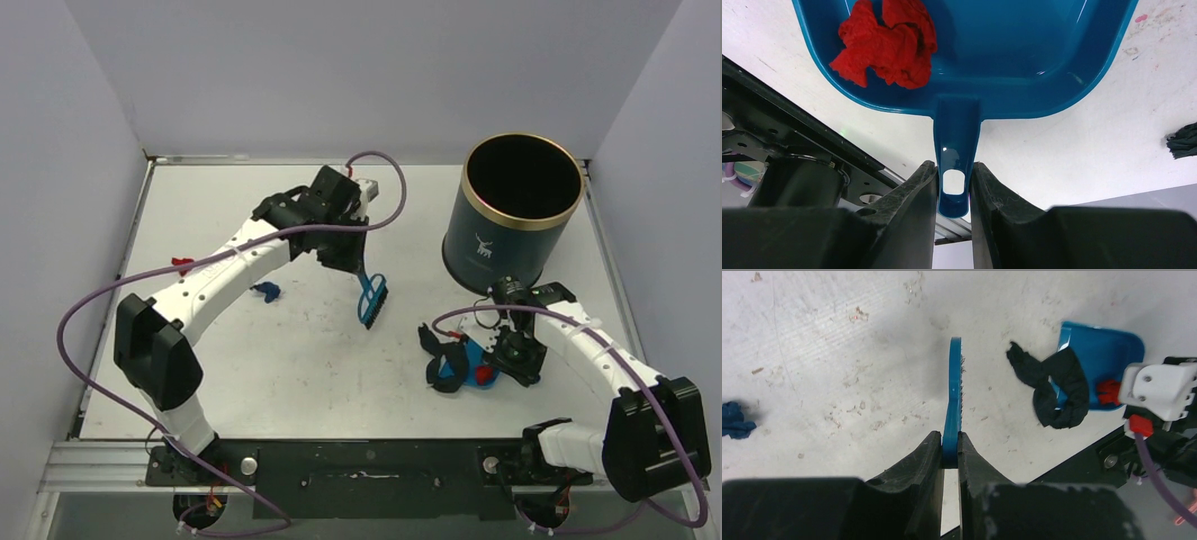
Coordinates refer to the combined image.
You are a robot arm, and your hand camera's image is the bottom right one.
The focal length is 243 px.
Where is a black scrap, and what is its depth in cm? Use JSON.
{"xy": [1058, 386], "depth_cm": 36.0}
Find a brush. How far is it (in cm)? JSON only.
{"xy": [953, 389], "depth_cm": 18.3}
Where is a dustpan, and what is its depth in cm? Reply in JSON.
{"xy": [1109, 346], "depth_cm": 35.6}
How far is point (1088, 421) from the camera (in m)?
0.414
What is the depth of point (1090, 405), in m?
0.370
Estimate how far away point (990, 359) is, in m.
0.328
